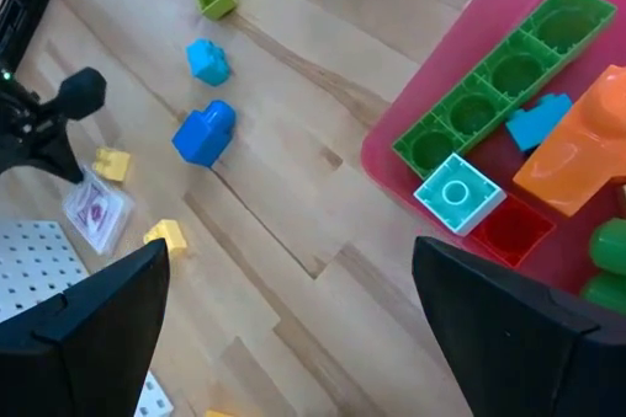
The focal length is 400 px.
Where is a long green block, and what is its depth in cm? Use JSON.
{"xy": [568, 19], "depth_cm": 21.8}
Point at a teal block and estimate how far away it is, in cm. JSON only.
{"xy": [459, 194], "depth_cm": 21.4}
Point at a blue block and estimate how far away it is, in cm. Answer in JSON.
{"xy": [530, 126], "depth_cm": 22.0}
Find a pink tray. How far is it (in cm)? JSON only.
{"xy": [557, 263], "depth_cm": 23.3}
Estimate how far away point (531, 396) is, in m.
0.07
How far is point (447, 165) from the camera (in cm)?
22.0
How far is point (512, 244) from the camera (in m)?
0.22
